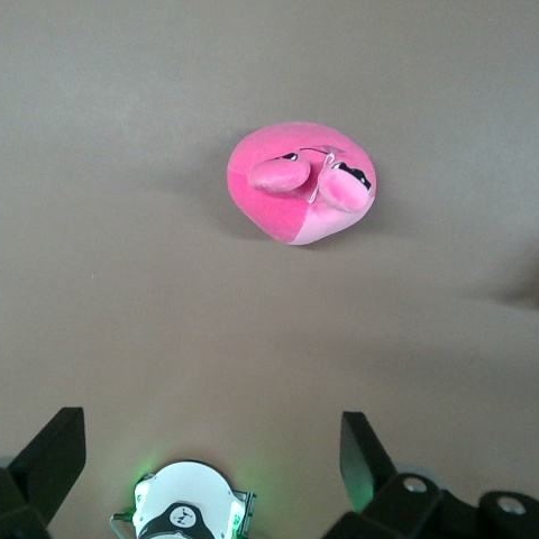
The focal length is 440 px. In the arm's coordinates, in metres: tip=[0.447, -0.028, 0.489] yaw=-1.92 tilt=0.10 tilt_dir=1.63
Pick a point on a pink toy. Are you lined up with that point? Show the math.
Pink toy: at (300, 179)
Going straight down, the gripper lands at: (264, 274)
Error right in the picture ≈ 0.043 m
Error up in the picture ≈ 0.119 m
Picture right, in the arm's axes = (cos(yaw), sin(yaw)) = (cos(-1.92), sin(-1.92)) = (-0.342, -0.940)
Picture up, in the arm's axes = (-sin(yaw), cos(yaw)) = (0.940, -0.342)
Move = error right × picture right + error up × picture up = 0.043 × (-0.342, -0.940) + 0.119 × (0.940, -0.342) = (0.097, -0.081) m
Target = tip + move = (0.447, -0.028) + (0.097, -0.081) = (0.544, -0.109) m
Length of the move = √(0.097² + (-0.081)²) = 0.126 m
Lined up (within 0.02 m)? 0.126 ≥ 0.02, so no
